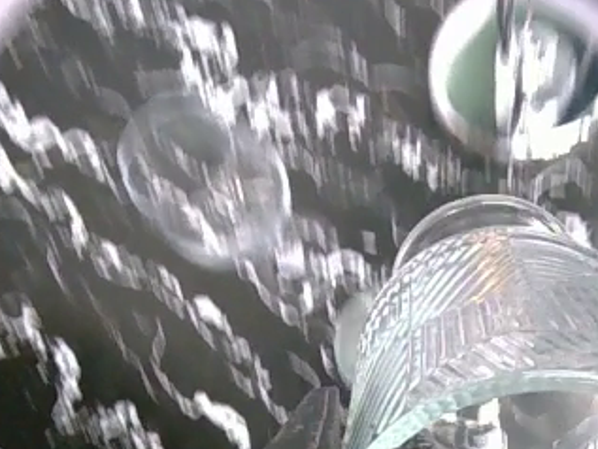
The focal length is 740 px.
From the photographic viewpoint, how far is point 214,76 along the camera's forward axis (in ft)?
2.079

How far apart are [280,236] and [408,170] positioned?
10.9cm

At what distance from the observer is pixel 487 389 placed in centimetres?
10.1

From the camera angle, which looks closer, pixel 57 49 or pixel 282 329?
pixel 282 329

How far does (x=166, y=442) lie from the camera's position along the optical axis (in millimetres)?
544

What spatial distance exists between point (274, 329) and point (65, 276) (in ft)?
0.621

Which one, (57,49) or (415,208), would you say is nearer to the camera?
(415,208)

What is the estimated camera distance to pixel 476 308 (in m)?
0.124

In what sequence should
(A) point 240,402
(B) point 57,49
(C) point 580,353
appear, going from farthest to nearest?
1. (B) point 57,49
2. (A) point 240,402
3. (C) point 580,353

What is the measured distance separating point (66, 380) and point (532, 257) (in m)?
0.514

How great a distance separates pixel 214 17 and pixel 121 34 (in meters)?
0.086

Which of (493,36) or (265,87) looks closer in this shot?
(493,36)

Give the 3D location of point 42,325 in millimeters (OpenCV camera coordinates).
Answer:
(-207, 83, 609)

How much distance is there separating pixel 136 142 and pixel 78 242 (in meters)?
0.096

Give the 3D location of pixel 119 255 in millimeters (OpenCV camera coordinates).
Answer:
(-143, 26, 607)

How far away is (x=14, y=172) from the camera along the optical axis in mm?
667

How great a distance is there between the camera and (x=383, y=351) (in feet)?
0.445

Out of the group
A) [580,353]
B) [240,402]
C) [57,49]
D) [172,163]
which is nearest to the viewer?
[580,353]

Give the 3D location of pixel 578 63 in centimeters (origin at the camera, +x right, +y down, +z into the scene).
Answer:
(20.3, -11.7, 53.4)

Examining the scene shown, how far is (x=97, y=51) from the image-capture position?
679 millimetres

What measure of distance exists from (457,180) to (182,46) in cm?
26.9

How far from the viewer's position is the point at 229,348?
1.812ft

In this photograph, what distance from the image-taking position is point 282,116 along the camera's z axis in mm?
602
